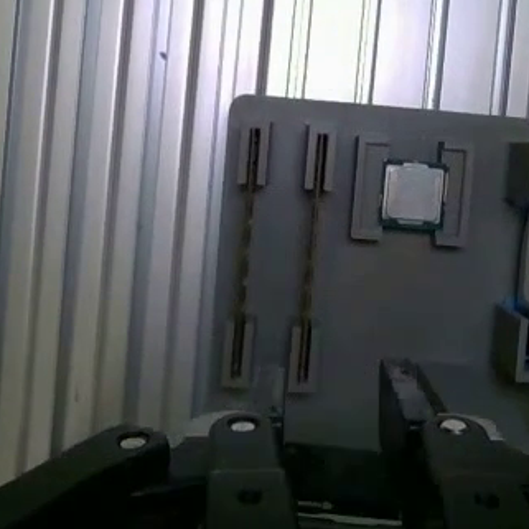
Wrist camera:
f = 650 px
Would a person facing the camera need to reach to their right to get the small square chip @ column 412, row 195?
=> no
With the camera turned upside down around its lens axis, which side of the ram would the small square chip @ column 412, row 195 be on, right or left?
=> left
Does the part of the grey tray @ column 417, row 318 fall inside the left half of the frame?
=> no
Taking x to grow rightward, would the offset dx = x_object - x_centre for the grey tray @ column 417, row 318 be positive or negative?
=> positive
